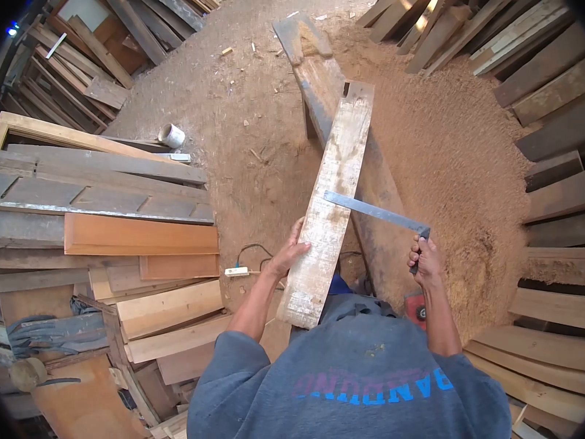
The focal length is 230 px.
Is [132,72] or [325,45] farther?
[132,72]

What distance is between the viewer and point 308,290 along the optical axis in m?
0.536

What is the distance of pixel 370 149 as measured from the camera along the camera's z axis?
0.709 metres

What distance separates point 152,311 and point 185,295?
10.77 inches

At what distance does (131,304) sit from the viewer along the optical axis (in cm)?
86.1

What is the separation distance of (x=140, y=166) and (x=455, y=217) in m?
1.645

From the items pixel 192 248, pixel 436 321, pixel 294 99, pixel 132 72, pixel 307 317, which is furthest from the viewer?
pixel 132 72

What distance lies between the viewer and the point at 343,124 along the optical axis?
63.5cm

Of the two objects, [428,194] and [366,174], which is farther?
[428,194]

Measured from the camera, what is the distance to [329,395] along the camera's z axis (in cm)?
20.3

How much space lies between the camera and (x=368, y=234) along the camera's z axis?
27.86 inches

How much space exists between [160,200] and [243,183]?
1.940ft

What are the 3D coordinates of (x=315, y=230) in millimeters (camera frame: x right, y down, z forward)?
(58, 28, 573)

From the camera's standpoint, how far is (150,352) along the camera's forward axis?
0.814 metres

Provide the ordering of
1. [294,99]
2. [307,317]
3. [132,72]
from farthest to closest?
[132,72] → [294,99] → [307,317]

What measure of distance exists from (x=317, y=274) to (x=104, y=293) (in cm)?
106.9

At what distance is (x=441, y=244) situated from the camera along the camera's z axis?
811 millimetres

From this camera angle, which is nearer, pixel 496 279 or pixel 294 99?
pixel 496 279

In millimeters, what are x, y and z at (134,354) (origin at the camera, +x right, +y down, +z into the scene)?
(-778, 649, 744)

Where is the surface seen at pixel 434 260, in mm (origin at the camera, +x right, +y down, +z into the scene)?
(335, 96, 449)

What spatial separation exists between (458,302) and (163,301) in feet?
4.936

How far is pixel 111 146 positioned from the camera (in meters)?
0.925

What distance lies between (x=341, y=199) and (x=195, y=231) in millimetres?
1130
